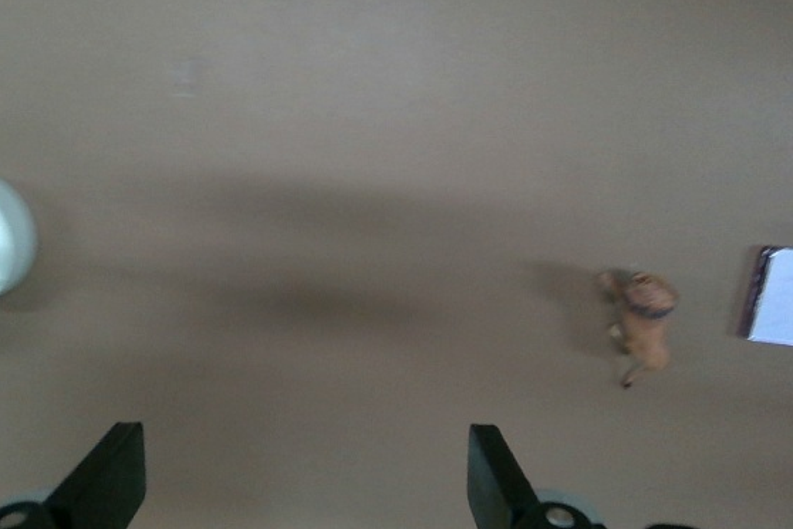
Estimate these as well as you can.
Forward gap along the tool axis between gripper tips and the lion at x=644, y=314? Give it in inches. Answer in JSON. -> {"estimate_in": 10.5}
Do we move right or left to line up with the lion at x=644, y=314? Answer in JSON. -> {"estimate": "right"}
